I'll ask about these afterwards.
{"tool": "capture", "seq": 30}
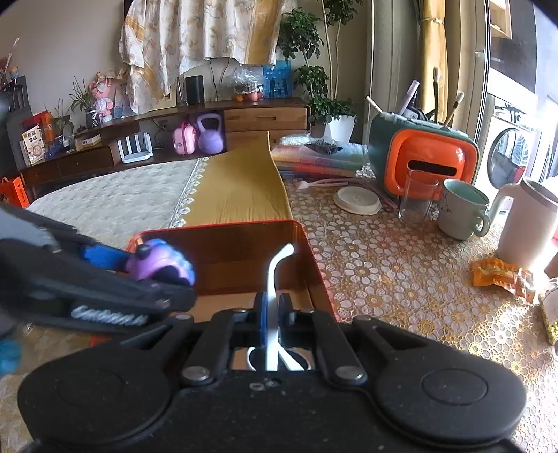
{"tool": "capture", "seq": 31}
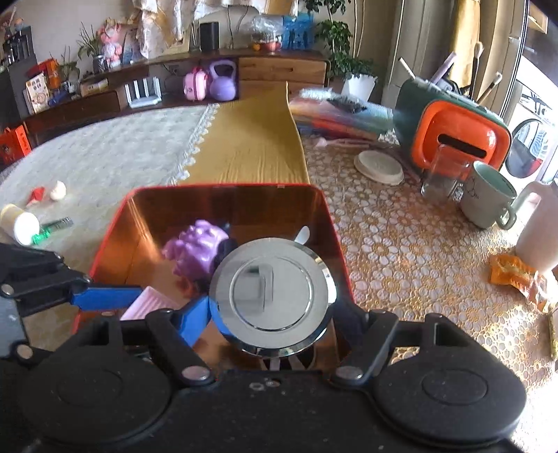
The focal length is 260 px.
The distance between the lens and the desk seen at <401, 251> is 0.3 m.
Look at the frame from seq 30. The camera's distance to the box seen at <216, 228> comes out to 0.3 m.
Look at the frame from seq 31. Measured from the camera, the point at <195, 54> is 1.3 m away.
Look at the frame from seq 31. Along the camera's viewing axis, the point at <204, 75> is 1.3 m out.
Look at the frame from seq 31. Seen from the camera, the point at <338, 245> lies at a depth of 0.2 m.
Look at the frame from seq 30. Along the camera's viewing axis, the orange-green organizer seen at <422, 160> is 0.4 m out.
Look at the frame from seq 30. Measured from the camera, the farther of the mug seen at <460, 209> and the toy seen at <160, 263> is the mug.
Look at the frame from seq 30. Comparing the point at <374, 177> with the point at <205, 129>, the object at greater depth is the point at <205, 129>.
